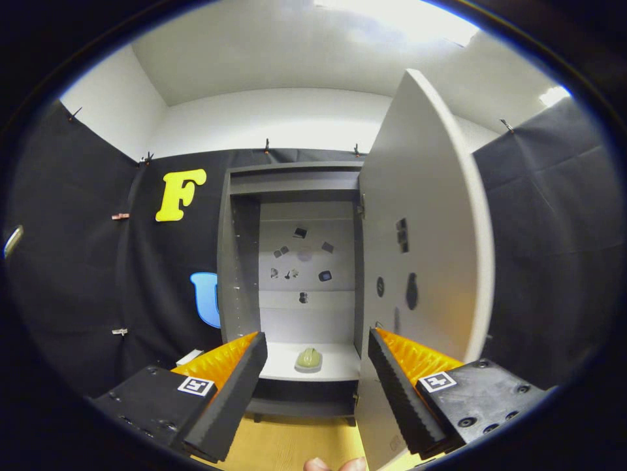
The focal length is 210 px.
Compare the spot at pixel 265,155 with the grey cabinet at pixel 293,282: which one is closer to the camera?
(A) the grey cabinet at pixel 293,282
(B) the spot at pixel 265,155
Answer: A
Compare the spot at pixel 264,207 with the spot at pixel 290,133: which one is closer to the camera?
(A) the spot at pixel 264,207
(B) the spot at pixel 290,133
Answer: A
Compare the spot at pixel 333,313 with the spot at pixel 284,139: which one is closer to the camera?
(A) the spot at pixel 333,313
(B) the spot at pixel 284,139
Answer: A
